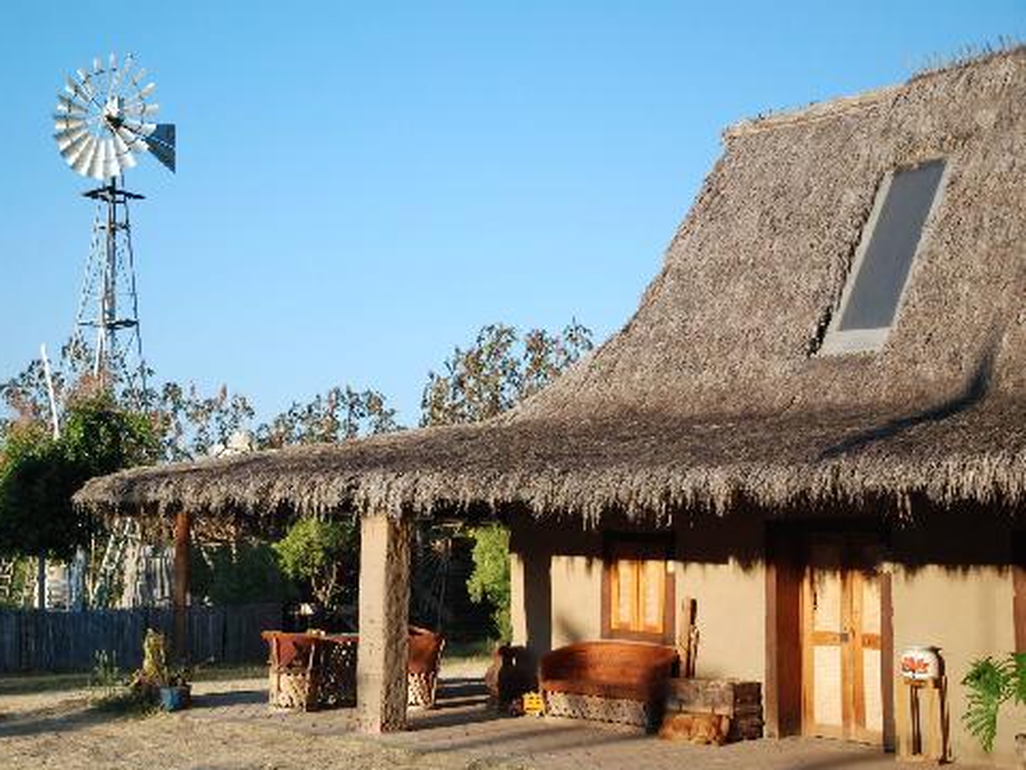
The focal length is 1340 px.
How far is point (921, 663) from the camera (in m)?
10.07
